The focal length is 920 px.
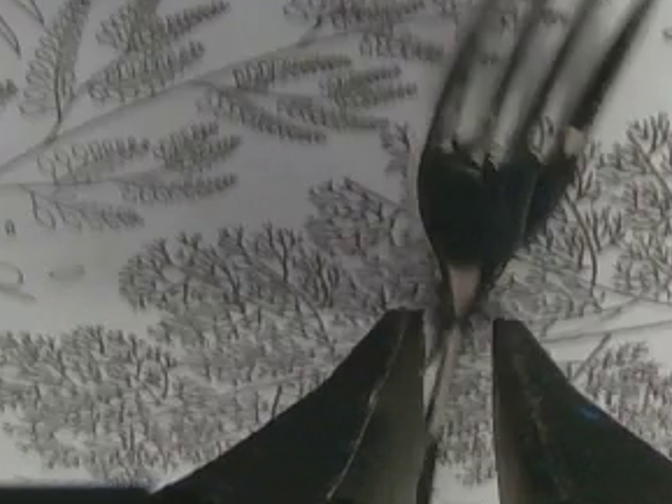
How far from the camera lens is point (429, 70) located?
118 millimetres

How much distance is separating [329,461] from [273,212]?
2.38 inches

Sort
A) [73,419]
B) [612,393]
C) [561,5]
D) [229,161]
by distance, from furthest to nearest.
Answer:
[73,419] > [612,393] > [229,161] > [561,5]

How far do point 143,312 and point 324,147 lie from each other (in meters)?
0.05

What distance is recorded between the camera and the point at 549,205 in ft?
0.43

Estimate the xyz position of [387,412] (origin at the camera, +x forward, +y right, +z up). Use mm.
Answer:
(102, 6, -18)

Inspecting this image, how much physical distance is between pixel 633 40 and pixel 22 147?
3.44 inches

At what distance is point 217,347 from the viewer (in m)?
0.17

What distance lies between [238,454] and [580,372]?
88 millimetres

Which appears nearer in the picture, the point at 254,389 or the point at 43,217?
the point at 43,217

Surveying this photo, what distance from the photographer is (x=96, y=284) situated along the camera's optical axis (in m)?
0.16

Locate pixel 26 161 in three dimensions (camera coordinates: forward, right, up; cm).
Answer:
(14.0, -4.5, 1.3)

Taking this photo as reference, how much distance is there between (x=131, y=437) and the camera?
194 mm

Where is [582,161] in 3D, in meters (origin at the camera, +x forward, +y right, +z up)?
(0.126, 0.035, 0.013)

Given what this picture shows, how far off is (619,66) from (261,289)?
0.231ft

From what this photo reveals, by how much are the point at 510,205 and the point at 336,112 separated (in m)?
0.03

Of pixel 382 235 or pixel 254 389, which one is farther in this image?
pixel 254 389

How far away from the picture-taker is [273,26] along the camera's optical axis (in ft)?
0.38

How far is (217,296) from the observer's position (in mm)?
158

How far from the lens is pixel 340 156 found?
131 mm

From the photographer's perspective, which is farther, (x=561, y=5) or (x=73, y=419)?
(x=73, y=419)

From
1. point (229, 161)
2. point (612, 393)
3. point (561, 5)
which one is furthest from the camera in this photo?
point (612, 393)

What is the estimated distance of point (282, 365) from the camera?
0.17 m
